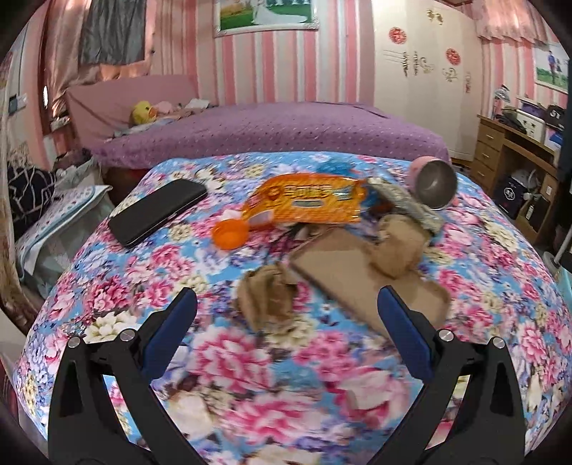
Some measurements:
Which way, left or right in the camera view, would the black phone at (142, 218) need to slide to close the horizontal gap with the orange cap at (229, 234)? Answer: Right
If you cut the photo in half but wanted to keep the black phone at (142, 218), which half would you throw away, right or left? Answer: Right
